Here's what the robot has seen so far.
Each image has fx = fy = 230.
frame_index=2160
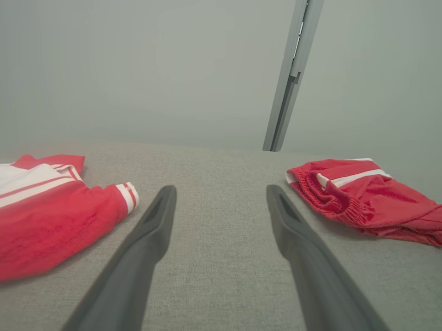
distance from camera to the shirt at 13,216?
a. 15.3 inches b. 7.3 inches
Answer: b
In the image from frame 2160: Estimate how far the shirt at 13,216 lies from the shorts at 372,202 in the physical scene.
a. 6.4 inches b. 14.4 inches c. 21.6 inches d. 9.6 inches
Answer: b
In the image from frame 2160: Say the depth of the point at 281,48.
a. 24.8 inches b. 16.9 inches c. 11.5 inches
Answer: a
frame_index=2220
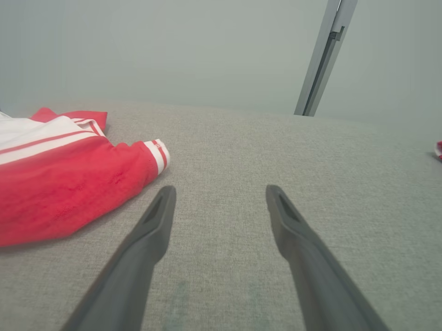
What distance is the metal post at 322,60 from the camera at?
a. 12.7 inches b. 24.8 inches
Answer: b
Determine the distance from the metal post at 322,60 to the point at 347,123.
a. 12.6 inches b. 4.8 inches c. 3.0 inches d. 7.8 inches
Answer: a
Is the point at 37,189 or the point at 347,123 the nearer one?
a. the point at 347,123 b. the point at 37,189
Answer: b
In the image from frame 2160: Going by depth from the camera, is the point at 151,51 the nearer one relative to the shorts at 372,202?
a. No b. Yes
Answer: a
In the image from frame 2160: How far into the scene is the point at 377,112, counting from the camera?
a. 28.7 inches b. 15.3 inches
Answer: a
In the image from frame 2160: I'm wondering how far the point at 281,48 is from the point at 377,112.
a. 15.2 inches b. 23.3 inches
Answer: a
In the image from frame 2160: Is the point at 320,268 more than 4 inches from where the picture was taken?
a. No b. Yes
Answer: a
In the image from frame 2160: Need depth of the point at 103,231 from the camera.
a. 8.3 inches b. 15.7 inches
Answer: a
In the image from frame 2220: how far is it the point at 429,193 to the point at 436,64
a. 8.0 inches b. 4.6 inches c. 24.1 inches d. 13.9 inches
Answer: c
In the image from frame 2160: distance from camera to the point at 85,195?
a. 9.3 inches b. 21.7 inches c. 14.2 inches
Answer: a
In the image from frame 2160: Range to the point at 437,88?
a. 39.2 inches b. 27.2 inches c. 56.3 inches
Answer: b
